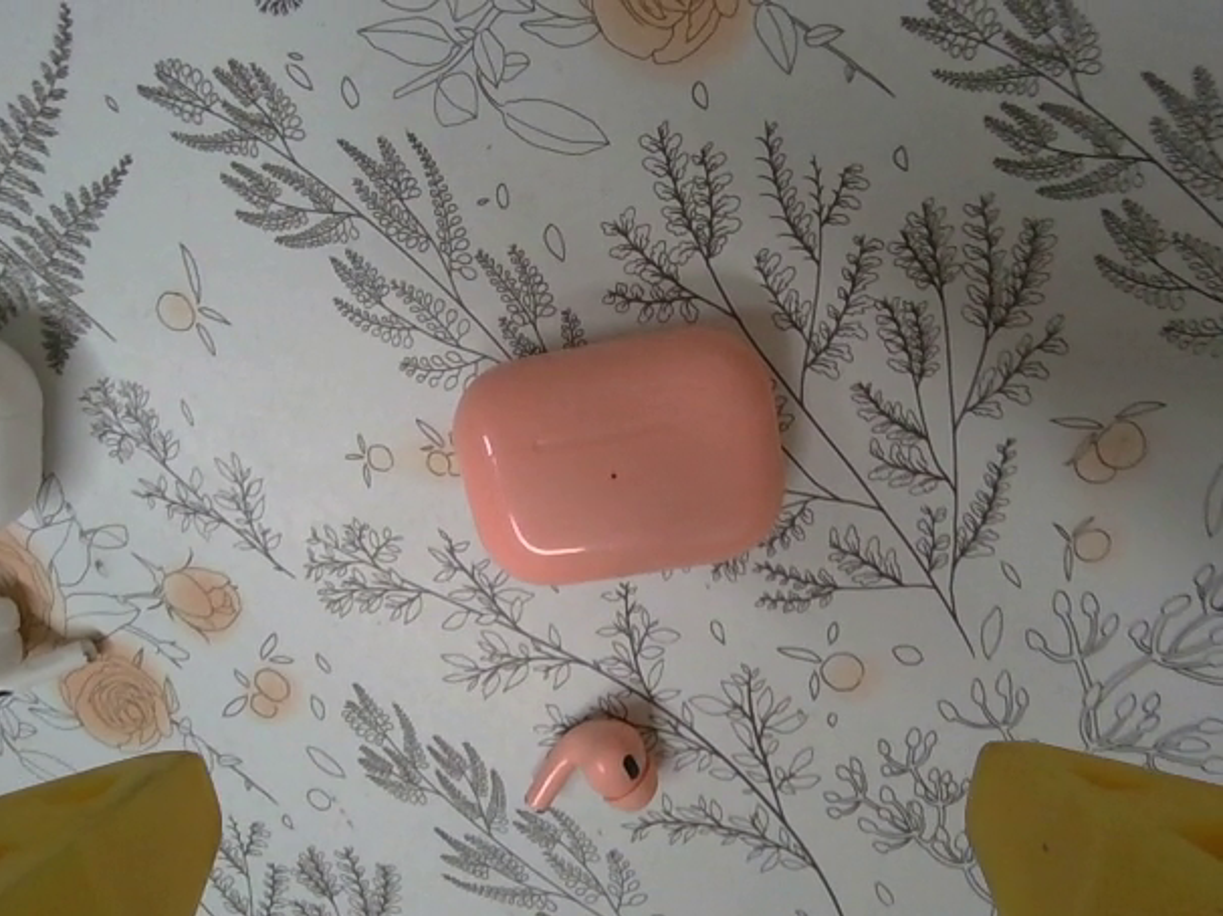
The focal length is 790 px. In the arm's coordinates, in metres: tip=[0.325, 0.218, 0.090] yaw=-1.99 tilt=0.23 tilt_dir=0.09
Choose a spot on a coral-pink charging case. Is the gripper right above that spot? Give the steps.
Coral-pink charging case: at (620, 459)
Going straight down, the gripper lands at: (623, 590)
Gap right in the picture ≈ 0.000 m
Gap up in the picture ≈ 0.027 m
Picture right, in the arm's axes = (cos(yaw), sin(yaw)) = (cos(-1.99), sin(-1.99)) = (-0.407, -0.913)
Picture up, in the arm's axes = (-sin(yaw), cos(yaw)) = (0.913, -0.407)
Move = gap right * picture right + gap up * picture up = 0.000 * (-0.407, -0.913) + 0.027 * (0.913, -0.407) = (0.025, -0.011) m
New position = tip + move = (0.325, 0.218) + (0.025, -0.011) = (0.350, 0.207) m
Length of the move = sqrt(0.025^2 + (-0.011)^2) = 0.027 m
Lined up (within 0.02 m)? 0.027 >= 0.02, so no
